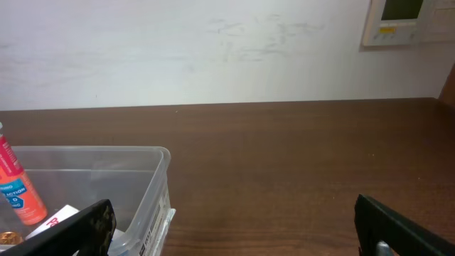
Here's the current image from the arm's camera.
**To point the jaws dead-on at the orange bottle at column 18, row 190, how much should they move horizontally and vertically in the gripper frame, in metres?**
0.252 left, 0.114 down

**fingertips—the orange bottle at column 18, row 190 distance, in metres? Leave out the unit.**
0.313

